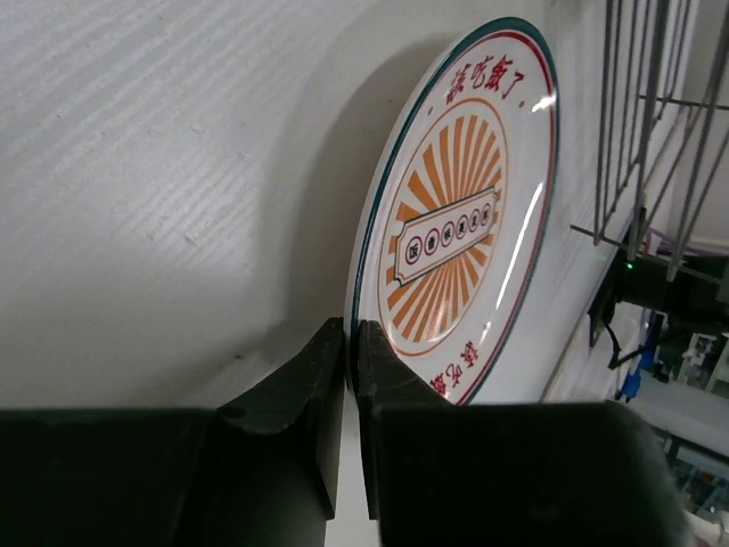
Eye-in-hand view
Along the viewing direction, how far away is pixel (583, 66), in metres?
Its depth is about 0.278 m.

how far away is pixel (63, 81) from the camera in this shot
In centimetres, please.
7.8 cm from the camera.

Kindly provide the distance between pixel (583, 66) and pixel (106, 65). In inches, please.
I get 11.2 in.

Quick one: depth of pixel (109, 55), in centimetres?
Around 8.3 cm.

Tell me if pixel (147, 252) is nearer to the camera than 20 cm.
Yes.

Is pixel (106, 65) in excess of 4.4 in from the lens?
No.

